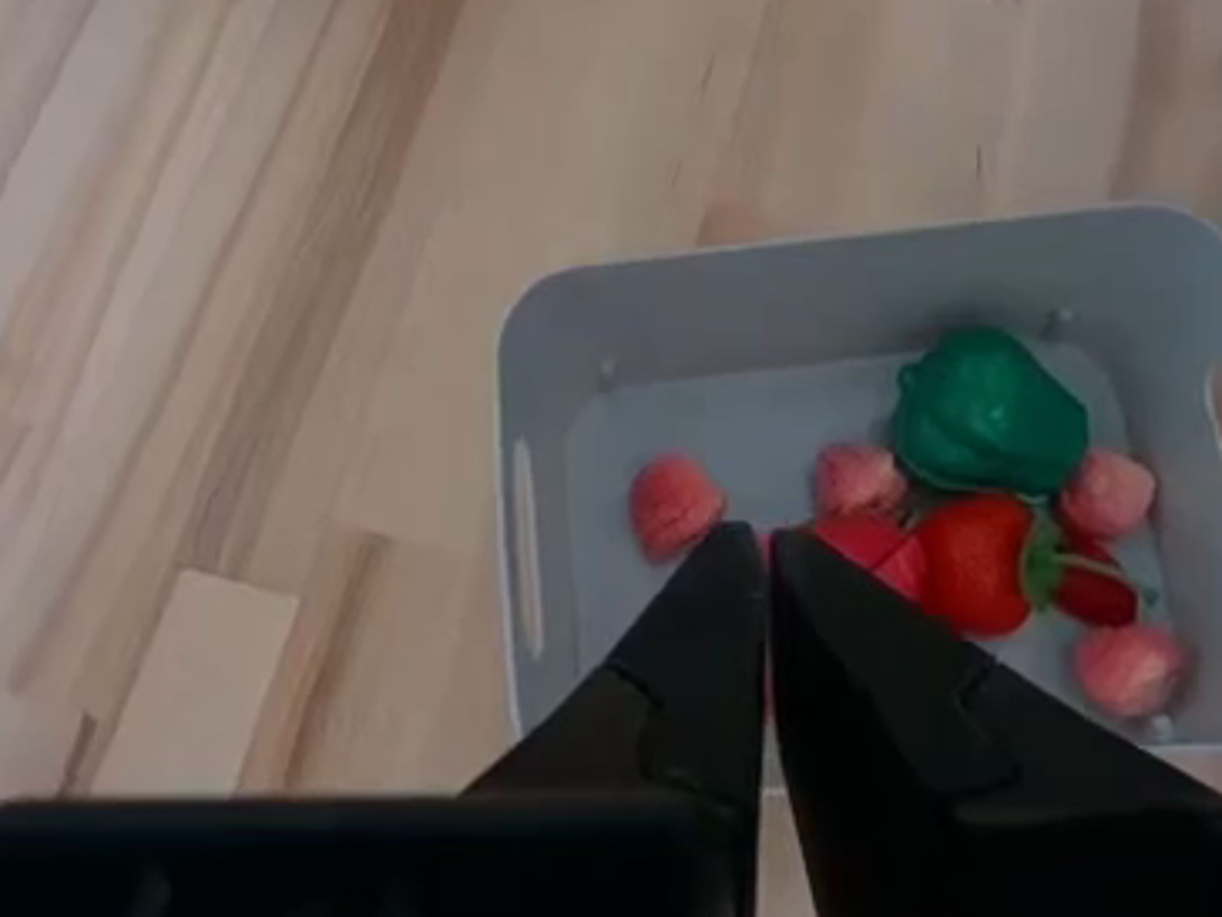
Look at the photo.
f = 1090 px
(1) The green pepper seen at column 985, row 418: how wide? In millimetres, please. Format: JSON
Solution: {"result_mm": 55}
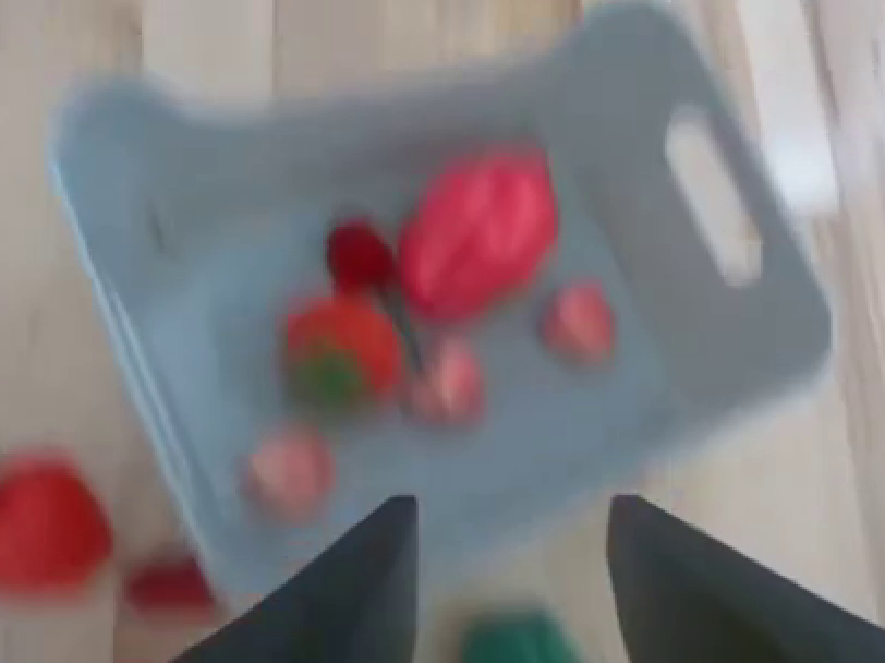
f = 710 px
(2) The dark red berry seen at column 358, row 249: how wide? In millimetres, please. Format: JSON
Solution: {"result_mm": 20}
